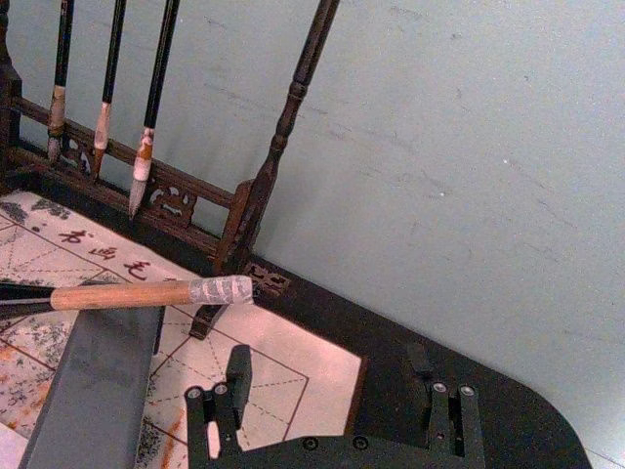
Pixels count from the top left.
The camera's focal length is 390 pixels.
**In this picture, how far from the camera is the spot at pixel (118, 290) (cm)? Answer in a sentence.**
The spot at pixel (118, 290) lies at roughly 20.7 centimetres from the camera.

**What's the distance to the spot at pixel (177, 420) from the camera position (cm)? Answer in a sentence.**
The distance from the camera to the spot at pixel (177, 420) is 24.4 centimetres.

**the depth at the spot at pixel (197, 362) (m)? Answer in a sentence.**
The spot at pixel (197, 362) sits 0.290 metres from the camera.

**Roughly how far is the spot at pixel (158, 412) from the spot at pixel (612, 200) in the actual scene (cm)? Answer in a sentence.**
The Euclidean distance from the spot at pixel (158, 412) to the spot at pixel (612, 200) measures 40.9 centimetres.

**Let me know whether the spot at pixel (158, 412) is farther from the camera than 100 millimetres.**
Yes.

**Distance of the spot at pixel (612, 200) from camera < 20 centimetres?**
No.

